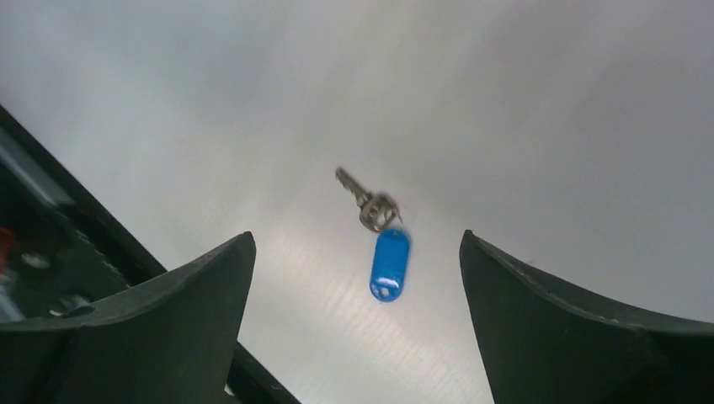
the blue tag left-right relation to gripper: right
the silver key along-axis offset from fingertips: 3 inches
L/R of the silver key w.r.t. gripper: right
